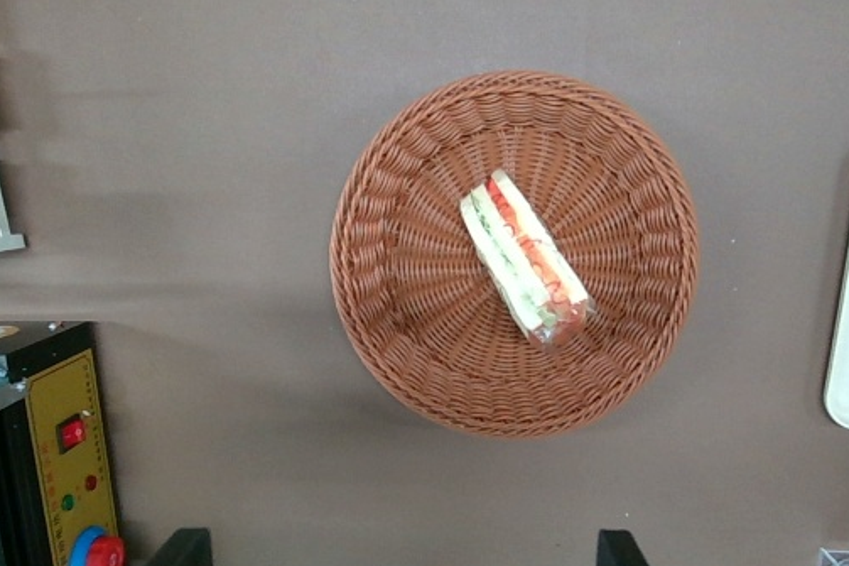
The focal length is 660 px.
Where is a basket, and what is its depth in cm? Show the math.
Pixel: (422, 321)
Edges: (329, 254), (697, 254)
Apparent span = 697 - 329 = 368 px
Physical span ≈ 29.3 cm
Distance = focal length · physical span / apparent span = 660 · 29.3 / 368 = 52.5 cm
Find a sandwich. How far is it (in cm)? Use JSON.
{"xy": [527, 257], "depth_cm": 47.4}
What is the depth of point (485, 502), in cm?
63.2
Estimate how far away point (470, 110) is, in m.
0.52
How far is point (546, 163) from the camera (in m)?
0.55
